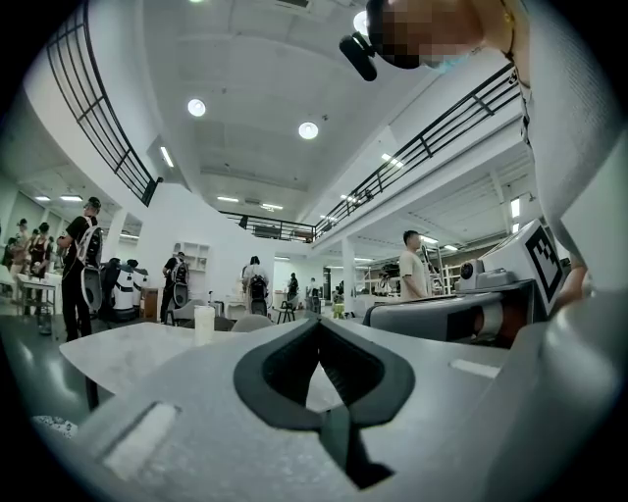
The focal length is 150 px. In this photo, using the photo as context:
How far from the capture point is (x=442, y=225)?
3.566m

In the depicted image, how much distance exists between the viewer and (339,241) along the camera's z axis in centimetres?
471.1

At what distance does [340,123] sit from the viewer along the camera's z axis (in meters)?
3.871

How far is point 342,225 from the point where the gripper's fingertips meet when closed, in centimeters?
422.8

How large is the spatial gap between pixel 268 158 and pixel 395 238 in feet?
19.312

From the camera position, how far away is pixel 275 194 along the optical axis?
7811mm

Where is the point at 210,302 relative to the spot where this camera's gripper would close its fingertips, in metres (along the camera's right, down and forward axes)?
(-2.519, 1.297, 2.813)

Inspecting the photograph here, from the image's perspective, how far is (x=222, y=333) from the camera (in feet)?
2.291

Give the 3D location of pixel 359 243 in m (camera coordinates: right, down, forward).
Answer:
(1.498, -0.062, 5.101)

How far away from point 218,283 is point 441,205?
17.947 feet

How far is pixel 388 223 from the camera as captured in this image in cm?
336.7

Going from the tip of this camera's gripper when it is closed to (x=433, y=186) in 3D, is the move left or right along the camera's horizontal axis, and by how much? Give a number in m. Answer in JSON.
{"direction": "right", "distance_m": 1.874}

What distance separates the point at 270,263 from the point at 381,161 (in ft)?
19.524

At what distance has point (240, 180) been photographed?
6596 mm

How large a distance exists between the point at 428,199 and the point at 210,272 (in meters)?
4.959

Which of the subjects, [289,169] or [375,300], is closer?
[375,300]

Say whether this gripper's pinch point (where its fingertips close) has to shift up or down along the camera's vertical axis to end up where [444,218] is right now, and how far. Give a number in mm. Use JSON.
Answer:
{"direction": "up", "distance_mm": 760}

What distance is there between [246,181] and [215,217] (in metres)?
4.047

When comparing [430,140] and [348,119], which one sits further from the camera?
[348,119]

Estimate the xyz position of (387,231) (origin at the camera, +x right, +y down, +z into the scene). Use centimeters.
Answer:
(202.9, -39.3, 405.2)

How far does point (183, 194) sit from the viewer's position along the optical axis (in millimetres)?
3210

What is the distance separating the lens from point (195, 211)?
3301 millimetres

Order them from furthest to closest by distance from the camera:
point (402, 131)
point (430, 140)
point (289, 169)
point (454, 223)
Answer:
point (289, 169), point (454, 223), point (402, 131), point (430, 140)

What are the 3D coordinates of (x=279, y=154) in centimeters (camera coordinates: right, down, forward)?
(-152.9, -367.7, 532.9)

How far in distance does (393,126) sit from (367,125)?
122.7 cm

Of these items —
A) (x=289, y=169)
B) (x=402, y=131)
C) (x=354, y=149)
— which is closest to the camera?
(x=402, y=131)
